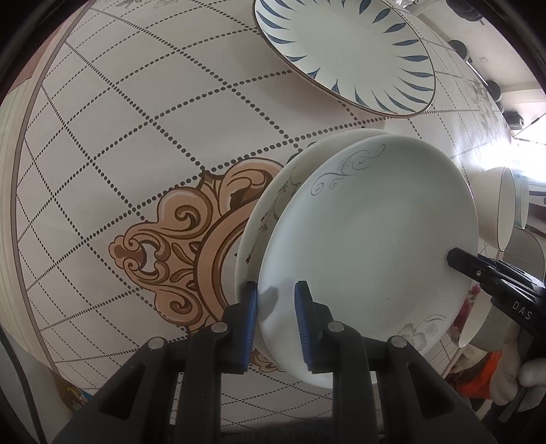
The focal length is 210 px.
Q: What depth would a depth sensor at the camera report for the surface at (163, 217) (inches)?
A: Around 5.3 in
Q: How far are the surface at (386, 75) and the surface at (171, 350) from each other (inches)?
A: Around 10.1 in
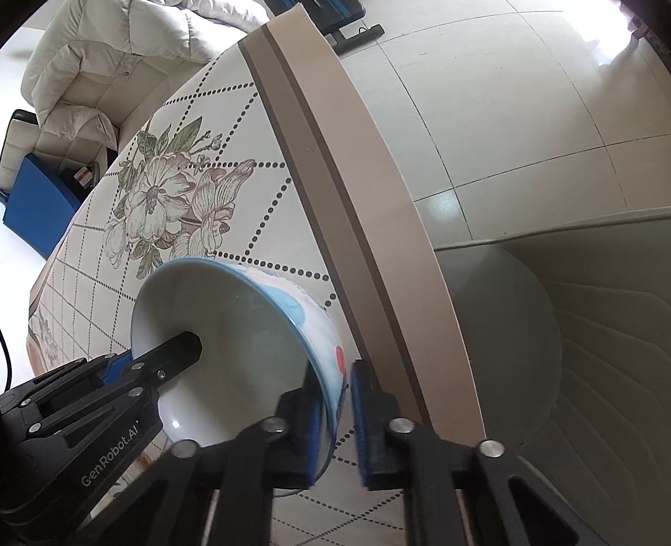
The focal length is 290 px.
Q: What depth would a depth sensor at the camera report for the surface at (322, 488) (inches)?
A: Around 6.7 in
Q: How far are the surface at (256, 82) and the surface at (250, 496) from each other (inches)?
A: Around 8.0 in
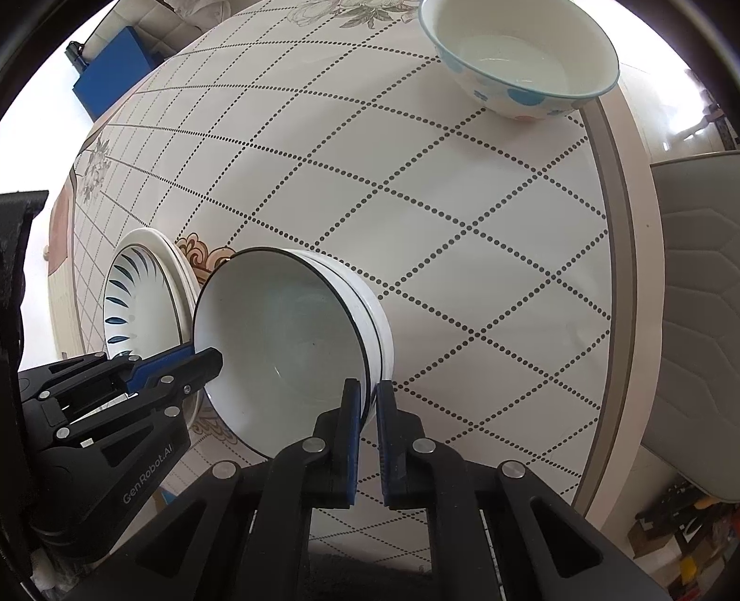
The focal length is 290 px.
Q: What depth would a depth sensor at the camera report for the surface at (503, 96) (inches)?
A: Around 4.3 in
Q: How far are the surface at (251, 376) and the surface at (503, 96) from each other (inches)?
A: Around 8.4 in
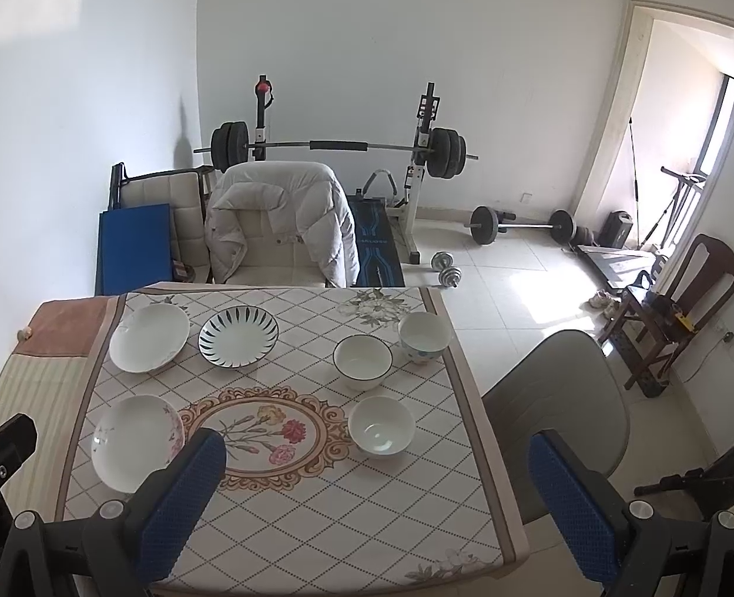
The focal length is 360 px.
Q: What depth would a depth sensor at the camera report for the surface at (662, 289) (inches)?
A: Around 67.5 in
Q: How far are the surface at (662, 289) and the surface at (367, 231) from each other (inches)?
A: Around 75.6 in
